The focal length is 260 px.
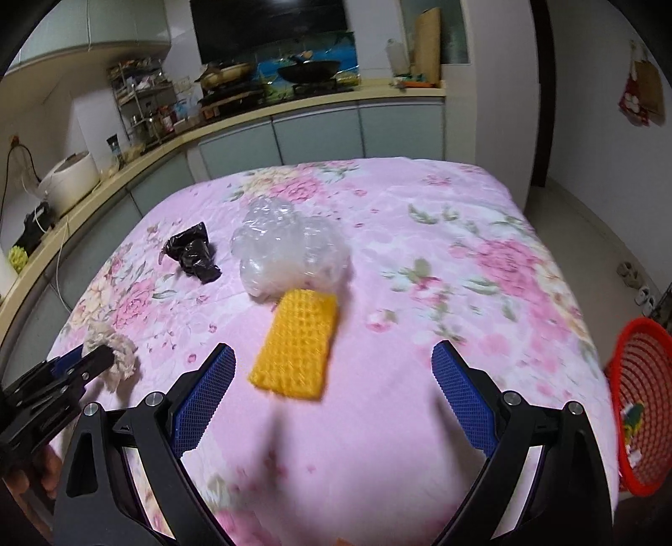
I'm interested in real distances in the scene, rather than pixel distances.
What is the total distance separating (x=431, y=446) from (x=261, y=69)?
5.656 ft

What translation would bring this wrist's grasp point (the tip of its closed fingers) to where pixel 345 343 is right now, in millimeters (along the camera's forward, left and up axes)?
(47, -7, -10)

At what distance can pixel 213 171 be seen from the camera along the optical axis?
1.044m

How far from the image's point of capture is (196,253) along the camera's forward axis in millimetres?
243

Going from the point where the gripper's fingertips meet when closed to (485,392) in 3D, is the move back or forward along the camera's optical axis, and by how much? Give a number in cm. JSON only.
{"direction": "back", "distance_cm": 5.9}

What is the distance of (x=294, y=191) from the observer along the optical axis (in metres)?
0.356

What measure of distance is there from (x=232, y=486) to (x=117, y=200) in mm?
848

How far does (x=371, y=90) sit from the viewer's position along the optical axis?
0.842 m

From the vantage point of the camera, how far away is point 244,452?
4.94 inches

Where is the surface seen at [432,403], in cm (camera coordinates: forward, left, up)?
(13.3, -5.9, -7.6)

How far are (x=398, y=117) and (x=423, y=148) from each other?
191mm

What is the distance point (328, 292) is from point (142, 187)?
89.3 cm

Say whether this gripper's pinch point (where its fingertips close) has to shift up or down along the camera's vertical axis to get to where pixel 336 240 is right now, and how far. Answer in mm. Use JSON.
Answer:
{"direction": "up", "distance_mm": 64}

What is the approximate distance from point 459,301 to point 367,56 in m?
1.592

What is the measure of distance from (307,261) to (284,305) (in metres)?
0.037

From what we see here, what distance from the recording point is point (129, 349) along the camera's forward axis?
0.533 feet

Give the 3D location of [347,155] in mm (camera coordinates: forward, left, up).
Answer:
(1037, -61, 521)

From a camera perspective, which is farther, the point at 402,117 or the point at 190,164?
the point at 190,164

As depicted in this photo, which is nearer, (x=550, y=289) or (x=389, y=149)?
(x=550, y=289)

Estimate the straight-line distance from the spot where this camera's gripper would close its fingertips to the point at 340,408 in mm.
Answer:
46

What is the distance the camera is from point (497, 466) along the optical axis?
0.040m

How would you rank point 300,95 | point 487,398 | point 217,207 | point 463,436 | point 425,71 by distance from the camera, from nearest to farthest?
1. point 487,398
2. point 463,436
3. point 217,207
4. point 425,71
5. point 300,95

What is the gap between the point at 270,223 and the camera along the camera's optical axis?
0.587 ft

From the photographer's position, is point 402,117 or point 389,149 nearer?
point 402,117

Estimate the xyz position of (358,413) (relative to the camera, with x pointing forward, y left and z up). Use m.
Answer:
(0.138, -0.015, -0.082)

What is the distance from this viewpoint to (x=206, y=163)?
101.0cm

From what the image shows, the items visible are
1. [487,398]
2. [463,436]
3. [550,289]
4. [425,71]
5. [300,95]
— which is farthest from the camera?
[300,95]
